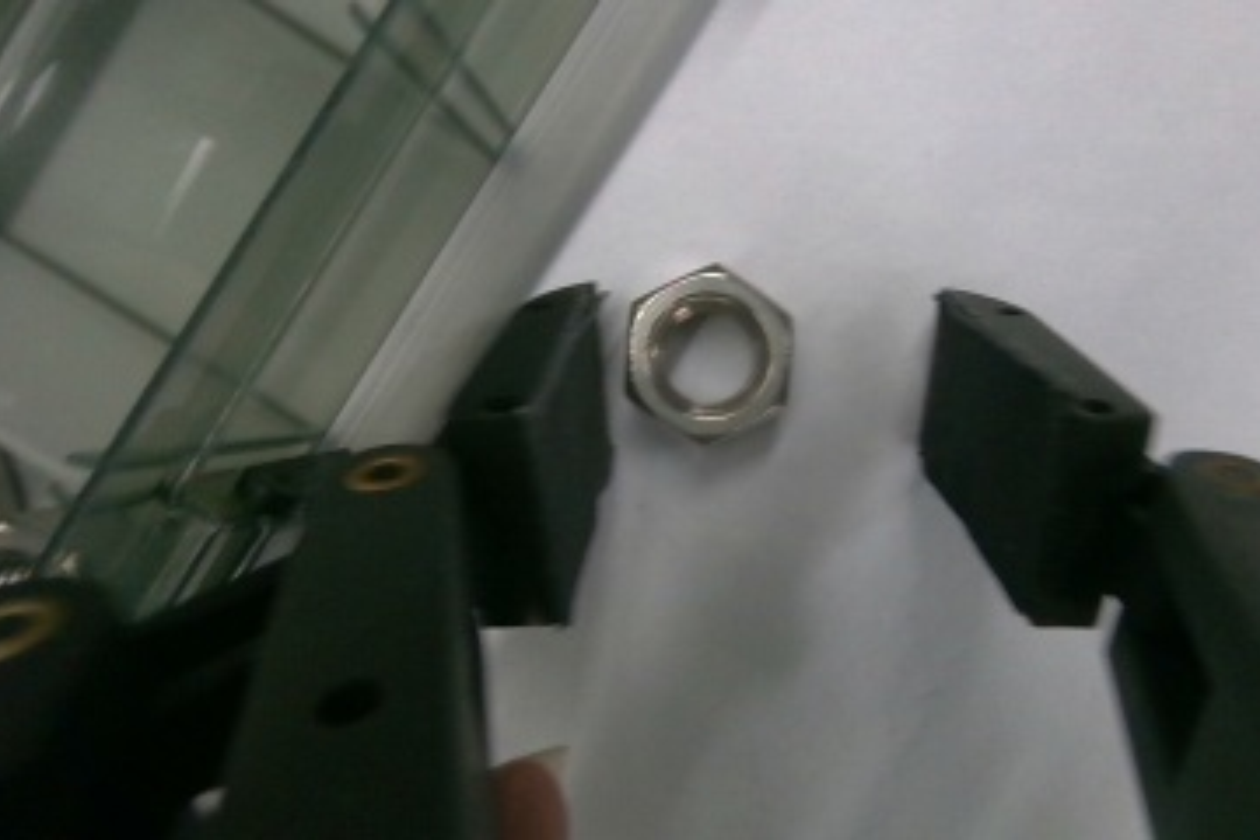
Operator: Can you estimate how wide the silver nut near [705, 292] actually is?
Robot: 20 mm
